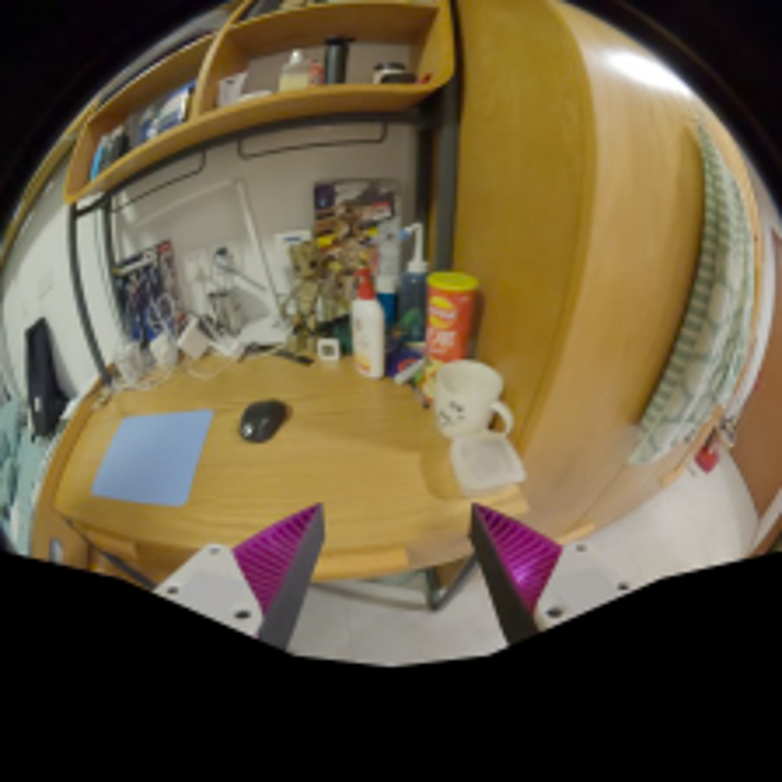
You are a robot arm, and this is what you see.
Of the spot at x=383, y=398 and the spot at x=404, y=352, the spot at x=383, y=398 is lower.
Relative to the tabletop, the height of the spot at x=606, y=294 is 26.4 centimetres.
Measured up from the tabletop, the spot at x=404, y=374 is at 2.0 centimetres.
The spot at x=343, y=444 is 0.0 centimetres above the tabletop.
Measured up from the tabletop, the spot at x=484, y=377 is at 7.9 centimetres.
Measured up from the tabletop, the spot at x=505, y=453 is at 4.2 centimetres.
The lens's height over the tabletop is 34.0 centimetres.
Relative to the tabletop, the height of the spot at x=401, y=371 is 2.1 centimetres.
